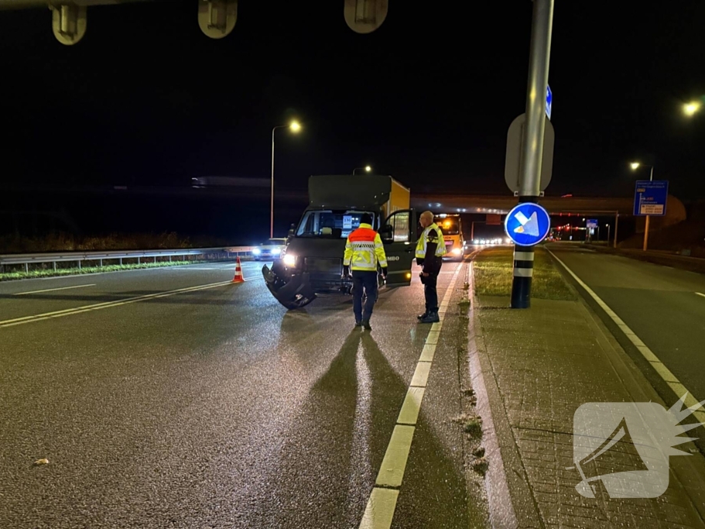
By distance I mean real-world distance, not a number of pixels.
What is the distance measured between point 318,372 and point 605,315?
7.24 m

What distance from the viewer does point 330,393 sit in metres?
4.97

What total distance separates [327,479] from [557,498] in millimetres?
1460

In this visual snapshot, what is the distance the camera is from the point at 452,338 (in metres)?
7.58

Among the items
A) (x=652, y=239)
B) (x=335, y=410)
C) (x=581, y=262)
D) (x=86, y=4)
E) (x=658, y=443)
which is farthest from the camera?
(x=652, y=239)

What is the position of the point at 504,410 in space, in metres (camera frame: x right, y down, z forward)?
(1.30, 1.25, 4.13)

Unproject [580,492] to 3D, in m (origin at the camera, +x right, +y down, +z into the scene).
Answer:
(1.40, 1.39, 2.96)

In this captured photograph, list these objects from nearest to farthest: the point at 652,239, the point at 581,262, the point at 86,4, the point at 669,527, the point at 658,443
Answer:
1. the point at 669,527
2. the point at 658,443
3. the point at 86,4
4. the point at 581,262
5. the point at 652,239

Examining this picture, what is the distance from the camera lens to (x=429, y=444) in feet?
12.6

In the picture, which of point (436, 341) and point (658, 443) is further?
point (436, 341)

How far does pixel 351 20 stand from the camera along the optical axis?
7.22 meters

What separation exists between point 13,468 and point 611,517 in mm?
3915

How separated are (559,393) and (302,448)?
2.46m

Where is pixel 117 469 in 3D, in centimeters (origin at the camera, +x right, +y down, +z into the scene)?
(-166, 145, 342)

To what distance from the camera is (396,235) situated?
11.0 meters

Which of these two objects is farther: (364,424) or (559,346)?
(559,346)

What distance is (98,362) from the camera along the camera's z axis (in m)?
5.97

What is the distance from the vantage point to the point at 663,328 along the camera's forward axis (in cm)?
885

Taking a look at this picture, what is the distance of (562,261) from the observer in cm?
2897

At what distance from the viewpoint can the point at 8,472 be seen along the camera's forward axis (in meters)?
3.36

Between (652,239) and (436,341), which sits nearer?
(436,341)

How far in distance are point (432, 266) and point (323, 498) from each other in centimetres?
583

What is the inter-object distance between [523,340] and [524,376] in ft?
5.40
